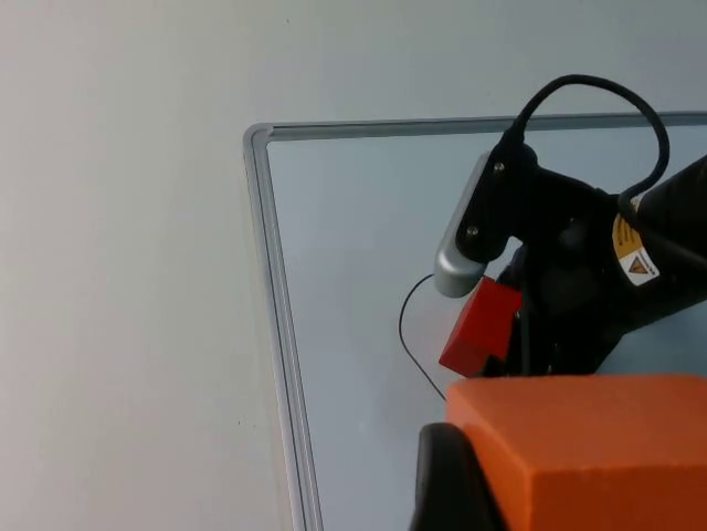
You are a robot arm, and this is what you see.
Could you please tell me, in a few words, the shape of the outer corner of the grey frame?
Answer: Slightly rounded
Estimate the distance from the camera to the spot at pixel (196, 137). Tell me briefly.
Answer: Depth: 52.9 centimetres.
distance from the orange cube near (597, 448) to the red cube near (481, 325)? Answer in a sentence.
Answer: They're about 32.1 centimetres apart.
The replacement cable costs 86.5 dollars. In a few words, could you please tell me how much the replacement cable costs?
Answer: 86.5 dollars
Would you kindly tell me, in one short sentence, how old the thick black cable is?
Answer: I'm sorry, but I can't tell the cable's age from a photo.
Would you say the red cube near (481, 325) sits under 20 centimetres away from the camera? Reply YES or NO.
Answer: NO
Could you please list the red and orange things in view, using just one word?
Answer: Blocks
